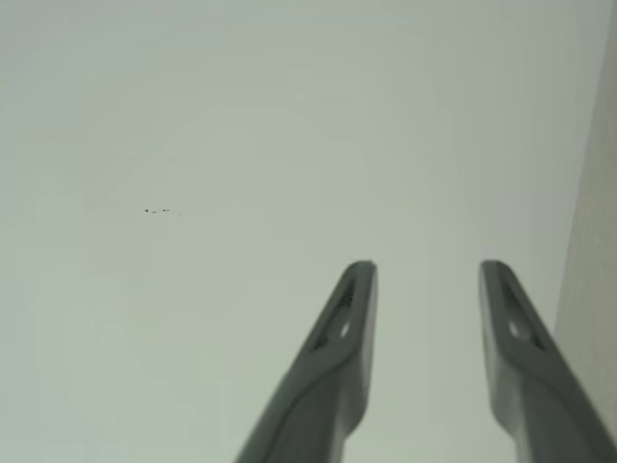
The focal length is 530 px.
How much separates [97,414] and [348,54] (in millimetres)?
720

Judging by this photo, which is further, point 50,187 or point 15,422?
point 15,422

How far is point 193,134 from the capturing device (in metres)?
0.670

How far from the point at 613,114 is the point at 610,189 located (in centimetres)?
4.7

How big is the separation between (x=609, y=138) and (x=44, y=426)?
99.7 cm

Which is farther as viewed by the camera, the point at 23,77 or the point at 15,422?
the point at 15,422

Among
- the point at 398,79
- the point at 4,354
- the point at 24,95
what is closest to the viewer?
the point at 398,79

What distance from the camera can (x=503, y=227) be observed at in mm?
655

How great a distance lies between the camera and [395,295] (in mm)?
737

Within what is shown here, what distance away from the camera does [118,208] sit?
0.729 meters

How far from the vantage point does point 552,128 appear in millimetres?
575

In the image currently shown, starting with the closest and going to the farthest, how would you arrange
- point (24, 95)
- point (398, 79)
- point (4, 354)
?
point (398, 79), point (24, 95), point (4, 354)

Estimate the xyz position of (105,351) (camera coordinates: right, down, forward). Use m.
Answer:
(-0.300, 0.183, 0.852)

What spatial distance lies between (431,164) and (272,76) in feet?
0.694

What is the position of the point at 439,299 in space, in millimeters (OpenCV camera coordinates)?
(189, 99, 730)

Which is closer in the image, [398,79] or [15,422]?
[398,79]

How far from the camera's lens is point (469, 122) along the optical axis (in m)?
0.593

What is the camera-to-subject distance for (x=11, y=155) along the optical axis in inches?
28.35

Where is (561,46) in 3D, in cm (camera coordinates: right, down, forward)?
(27.3, -20.5, 52.7)

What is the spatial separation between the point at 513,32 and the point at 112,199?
532mm

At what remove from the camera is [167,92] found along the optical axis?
2.131ft

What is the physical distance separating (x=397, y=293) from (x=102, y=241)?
1.320ft

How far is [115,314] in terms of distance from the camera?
0.809 meters
